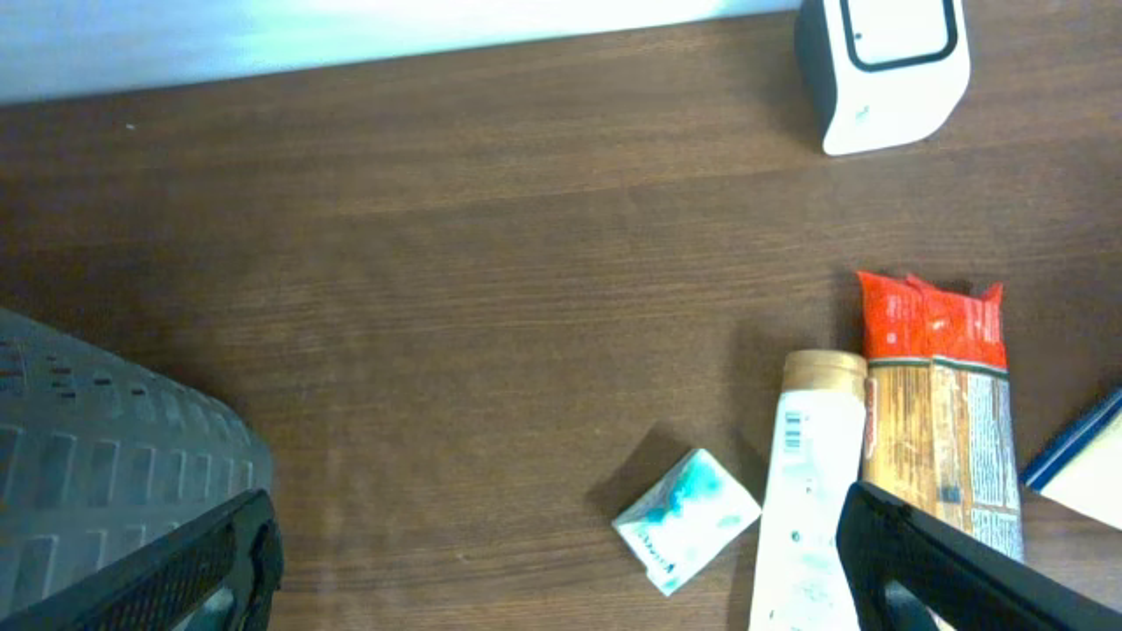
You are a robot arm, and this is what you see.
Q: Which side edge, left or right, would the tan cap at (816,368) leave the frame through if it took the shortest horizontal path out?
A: Right.
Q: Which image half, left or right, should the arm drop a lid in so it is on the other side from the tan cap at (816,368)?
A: Left.
